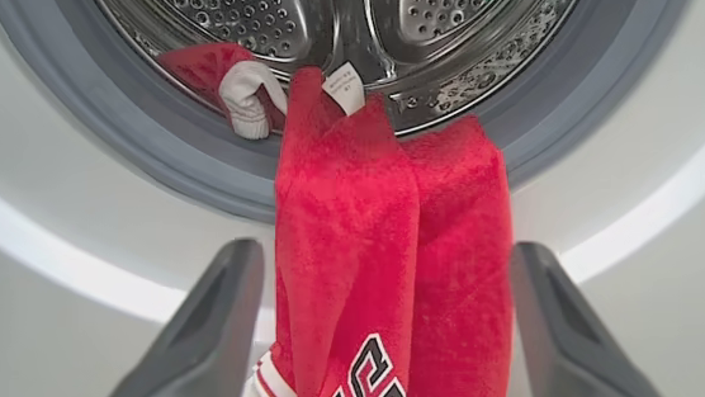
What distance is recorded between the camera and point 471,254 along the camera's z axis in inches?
13.38

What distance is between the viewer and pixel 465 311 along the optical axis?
34.9 centimetres

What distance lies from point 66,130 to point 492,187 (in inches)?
8.51

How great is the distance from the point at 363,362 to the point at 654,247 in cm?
18.3

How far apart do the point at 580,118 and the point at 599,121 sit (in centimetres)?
1.4

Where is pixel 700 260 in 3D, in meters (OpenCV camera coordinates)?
(0.213, 0.039, 0.363)

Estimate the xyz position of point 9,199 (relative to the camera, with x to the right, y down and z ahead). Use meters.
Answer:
(-0.175, 0.001, 0.326)

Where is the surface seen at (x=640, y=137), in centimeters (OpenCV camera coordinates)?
(15.9, -3.3, 33.0)

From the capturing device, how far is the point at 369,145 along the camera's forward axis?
0.349 m

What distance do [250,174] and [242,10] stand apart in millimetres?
366

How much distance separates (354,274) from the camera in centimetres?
32.8

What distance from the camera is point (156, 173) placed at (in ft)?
1.051

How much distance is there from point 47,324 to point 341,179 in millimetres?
182

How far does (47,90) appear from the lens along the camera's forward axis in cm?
29.7

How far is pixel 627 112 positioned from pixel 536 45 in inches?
2.60

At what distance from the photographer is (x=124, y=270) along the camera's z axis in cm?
35.4

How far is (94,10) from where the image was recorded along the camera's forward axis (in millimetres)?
316

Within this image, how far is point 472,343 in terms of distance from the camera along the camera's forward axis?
1.161ft
